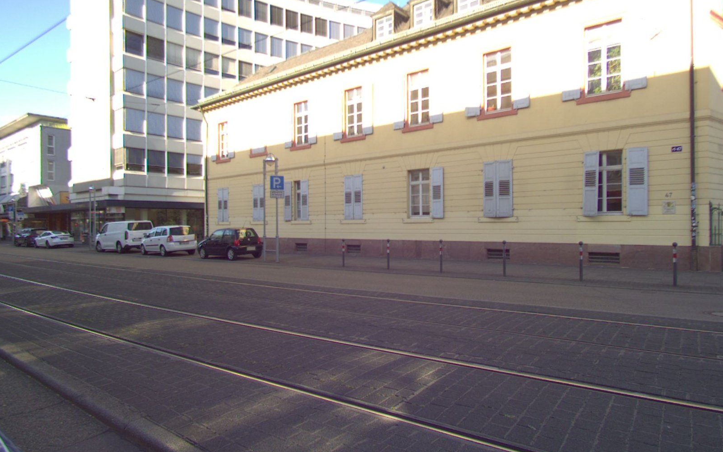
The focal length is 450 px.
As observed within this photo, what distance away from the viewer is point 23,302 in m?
8.73

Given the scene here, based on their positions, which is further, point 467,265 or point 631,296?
point 467,265

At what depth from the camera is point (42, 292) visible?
1020 cm

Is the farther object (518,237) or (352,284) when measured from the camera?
(518,237)

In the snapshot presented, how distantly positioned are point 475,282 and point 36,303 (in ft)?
32.6

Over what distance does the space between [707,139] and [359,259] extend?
12.6 metres

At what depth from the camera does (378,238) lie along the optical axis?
20038 mm

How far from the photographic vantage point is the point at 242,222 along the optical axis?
26.4 metres

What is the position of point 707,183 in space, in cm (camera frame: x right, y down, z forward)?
(978, -118, 1275)

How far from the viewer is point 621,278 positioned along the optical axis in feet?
39.2

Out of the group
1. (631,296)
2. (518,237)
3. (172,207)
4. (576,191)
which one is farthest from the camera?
(172,207)

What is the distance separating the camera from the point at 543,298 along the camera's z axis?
9.05 m

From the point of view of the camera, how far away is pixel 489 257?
1691 centimetres

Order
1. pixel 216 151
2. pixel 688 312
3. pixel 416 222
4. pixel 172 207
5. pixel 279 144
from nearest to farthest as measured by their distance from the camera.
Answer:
1. pixel 688 312
2. pixel 416 222
3. pixel 279 144
4. pixel 216 151
5. pixel 172 207

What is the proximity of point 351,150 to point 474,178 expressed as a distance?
6.35m

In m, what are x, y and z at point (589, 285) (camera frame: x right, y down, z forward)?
(5.60, 1.41, 11.07)

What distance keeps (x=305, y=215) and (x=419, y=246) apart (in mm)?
6975

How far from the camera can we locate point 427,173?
19162mm

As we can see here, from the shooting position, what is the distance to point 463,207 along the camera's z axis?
57.2ft

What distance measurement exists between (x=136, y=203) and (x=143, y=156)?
447 centimetres

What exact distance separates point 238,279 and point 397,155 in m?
9.58

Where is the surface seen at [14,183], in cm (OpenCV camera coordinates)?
(-4515, -543, 5798)

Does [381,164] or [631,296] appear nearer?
[631,296]
